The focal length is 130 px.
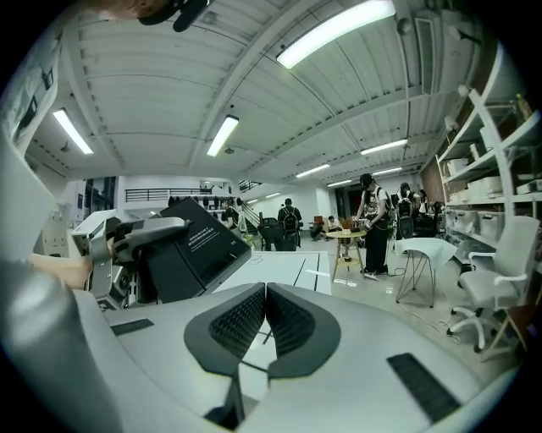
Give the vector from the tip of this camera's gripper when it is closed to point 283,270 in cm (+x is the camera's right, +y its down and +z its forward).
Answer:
(8.2, 19.5, 50.9)

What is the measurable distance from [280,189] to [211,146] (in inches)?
141.04

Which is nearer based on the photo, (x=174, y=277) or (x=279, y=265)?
(x=174, y=277)

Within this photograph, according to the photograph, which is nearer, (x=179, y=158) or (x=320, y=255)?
(x=320, y=255)

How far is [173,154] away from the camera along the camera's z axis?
2700mm

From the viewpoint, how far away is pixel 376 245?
1740 mm

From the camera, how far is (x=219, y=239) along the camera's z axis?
193 mm

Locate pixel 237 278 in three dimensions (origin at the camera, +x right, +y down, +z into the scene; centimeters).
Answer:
(-14.4, 27.3, 56.6)

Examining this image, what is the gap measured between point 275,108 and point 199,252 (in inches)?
108.10

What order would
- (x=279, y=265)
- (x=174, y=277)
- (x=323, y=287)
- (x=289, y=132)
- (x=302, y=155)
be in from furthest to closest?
(x=302, y=155) → (x=289, y=132) → (x=279, y=265) → (x=323, y=287) → (x=174, y=277)

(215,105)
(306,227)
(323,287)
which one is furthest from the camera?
(306,227)

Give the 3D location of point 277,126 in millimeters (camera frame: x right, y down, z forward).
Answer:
(198, -2064, 2439)

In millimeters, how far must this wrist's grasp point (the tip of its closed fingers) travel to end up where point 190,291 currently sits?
107

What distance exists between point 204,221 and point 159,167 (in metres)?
4.408

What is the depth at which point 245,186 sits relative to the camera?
18.889ft

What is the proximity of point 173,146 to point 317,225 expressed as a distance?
5.298m

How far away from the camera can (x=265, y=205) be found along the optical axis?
595.8 cm

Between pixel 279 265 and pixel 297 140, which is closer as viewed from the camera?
pixel 279 265

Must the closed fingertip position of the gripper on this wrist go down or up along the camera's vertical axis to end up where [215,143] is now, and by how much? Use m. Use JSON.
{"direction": "up", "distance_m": 1.556}

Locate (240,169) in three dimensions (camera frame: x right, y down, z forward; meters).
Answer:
(-1.036, -1.884, 4.488)

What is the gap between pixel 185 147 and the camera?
2579 mm

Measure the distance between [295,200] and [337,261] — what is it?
3.797 metres

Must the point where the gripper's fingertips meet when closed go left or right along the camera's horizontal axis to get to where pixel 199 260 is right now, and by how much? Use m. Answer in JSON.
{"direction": "left", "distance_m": 0.092}

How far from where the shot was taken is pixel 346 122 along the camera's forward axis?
201.0 cm

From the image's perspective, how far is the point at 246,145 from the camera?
3006 mm

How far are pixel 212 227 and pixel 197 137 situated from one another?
121.58 inches

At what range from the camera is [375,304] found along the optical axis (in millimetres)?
1131
